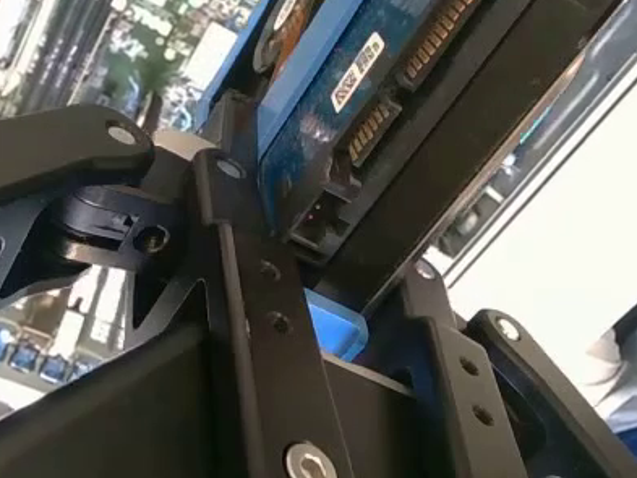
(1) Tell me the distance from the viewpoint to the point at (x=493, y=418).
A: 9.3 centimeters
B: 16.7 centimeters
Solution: A
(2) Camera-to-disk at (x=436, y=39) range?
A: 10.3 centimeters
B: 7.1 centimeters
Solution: A
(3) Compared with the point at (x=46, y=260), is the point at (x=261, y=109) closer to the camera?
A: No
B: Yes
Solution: A
